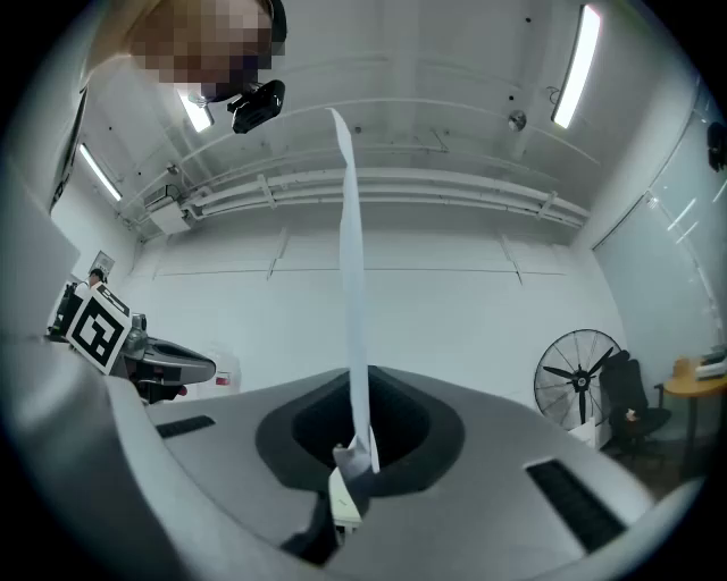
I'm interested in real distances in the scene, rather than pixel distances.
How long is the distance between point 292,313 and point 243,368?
62.1 centimetres

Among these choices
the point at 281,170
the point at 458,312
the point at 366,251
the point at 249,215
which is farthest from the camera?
the point at 249,215

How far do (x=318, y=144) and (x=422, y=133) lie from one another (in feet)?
4.46

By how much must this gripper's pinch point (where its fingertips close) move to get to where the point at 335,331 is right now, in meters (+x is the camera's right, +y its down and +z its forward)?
(-0.229, 0.300, 1.167)

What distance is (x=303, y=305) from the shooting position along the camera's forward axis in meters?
1.39

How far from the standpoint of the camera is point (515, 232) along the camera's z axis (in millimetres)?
1699

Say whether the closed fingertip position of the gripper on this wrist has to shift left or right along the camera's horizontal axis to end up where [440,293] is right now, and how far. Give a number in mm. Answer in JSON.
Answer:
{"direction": "right", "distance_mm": 629}

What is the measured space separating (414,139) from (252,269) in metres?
2.56

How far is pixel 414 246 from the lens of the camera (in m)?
1.64

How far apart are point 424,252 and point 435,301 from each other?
1.697ft

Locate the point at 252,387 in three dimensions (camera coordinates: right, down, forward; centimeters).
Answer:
(-88.3, 79.1, 107.3)

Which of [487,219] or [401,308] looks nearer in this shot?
[401,308]

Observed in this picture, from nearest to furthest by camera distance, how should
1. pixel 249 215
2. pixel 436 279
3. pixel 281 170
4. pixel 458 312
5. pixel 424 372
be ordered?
pixel 424 372 < pixel 458 312 < pixel 436 279 < pixel 281 170 < pixel 249 215

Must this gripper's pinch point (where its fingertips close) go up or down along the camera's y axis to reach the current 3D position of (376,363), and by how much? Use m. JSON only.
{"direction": "down", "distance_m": 0.501}

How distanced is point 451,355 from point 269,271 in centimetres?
178.9

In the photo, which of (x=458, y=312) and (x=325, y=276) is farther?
(x=325, y=276)

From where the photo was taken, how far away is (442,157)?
1.63m

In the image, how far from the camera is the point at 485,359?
42.62 inches

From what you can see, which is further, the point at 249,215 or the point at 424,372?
the point at 249,215

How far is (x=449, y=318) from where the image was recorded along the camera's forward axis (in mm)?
1271

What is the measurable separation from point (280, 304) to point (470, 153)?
8.697ft

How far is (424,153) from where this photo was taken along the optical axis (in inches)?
62.31

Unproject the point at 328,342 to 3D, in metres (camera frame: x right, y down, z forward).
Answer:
(-0.284, 0.424, 1.239)

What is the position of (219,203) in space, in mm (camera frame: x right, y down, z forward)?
(-1848, -1038, 1644)

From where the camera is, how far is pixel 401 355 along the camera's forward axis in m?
1.17

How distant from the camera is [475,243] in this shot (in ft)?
5.34

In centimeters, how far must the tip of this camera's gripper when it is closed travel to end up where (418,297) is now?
134.3
